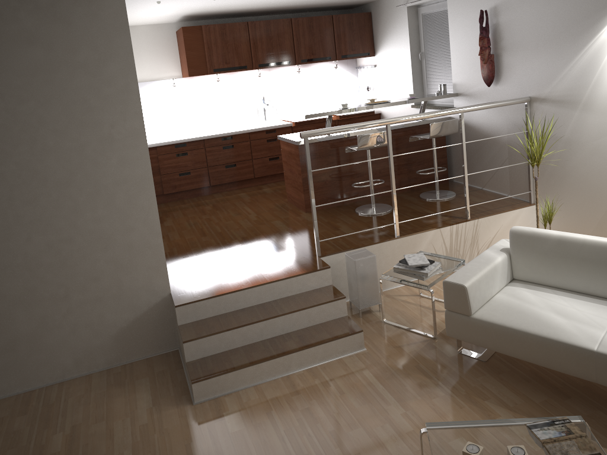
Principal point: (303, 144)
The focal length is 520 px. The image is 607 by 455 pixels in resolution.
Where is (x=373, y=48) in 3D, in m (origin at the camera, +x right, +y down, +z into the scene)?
(1.01, -1.39, 7.56)

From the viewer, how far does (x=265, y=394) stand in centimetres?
329

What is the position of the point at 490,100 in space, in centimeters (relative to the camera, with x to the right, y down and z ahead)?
(196, -46, 543)

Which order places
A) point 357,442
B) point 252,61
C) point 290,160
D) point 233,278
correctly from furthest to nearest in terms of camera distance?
point 252,61 > point 290,160 > point 233,278 > point 357,442

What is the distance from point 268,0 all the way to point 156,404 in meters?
4.30

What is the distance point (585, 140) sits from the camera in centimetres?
441

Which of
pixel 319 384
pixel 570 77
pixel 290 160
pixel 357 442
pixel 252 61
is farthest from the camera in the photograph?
pixel 252 61

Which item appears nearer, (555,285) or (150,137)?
(555,285)

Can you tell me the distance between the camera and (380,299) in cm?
399

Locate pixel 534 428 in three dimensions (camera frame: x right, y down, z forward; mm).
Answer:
(1050, 1291, 2362)

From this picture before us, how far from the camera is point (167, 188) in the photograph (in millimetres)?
6737

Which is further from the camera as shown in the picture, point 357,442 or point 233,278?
point 233,278

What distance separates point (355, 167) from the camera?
5.77 m

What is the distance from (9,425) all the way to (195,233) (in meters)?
2.35

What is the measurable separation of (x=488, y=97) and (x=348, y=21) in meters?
2.65

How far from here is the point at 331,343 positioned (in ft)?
11.7

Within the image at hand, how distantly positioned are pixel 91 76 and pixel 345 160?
2956 mm

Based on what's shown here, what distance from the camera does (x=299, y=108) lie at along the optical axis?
7.93 m

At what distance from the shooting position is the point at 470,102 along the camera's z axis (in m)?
5.73

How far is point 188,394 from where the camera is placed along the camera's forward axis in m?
3.38

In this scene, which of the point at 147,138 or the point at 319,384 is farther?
the point at 147,138

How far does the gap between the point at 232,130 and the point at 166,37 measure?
5.19ft

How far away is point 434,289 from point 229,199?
302 cm
